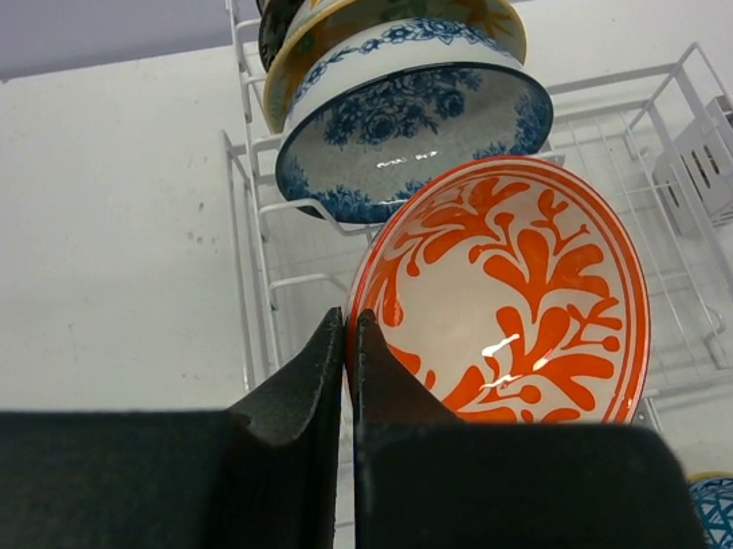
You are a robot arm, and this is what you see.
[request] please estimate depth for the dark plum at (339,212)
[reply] No dark plum in view, so I can't say.
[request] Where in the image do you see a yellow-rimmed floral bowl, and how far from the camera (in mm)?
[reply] (396,6), 194 millimeters
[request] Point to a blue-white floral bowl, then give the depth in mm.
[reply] (410,122), 261 millimeters
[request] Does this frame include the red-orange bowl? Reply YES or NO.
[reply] YES
